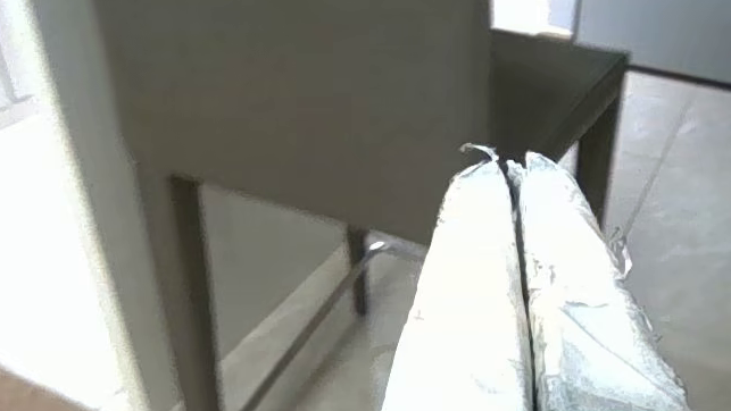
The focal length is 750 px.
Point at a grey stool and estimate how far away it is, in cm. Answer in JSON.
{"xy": [313, 68], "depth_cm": 55.2}
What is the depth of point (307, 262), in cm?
141.2
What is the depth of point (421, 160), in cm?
55.5
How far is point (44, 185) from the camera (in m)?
1.657
